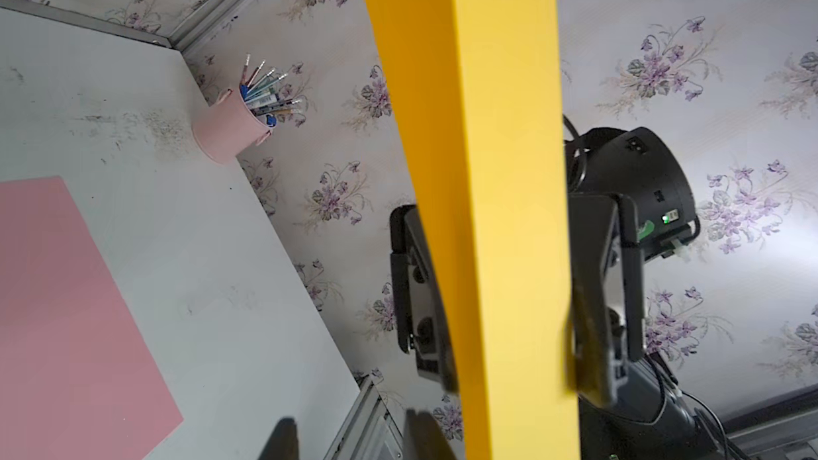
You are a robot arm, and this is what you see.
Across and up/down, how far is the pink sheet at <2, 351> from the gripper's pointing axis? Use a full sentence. It's 0.308 metres left and 0.208 metres down in the gripper's frame.
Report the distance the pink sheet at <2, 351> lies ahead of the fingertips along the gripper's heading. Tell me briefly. That'd be 0.219 metres.
